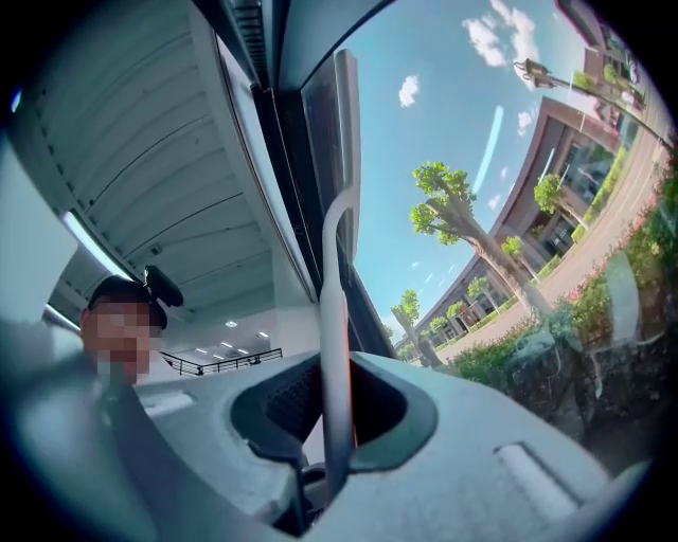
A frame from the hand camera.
- checking depth order, the point at (207, 235) or the point at (337, 394) nearer the camera?
- Looks like the point at (337, 394).
- checking depth order, the point at (314, 299) or the point at (226, 200) nearer the camera?
- Looks like the point at (314, 299).
- checking depth order, the point at (278, 263) or the point at (193, 239) nearer the camera?
- Looks like the point at (278, 263).
- how far is it the point at (314, 299) to the point at (226, 200)
(Unit: cm)
- Roughly 117.9 cm in a straight line.
- The point at (271, 200) closer than 60 cm to the lens?
- yes
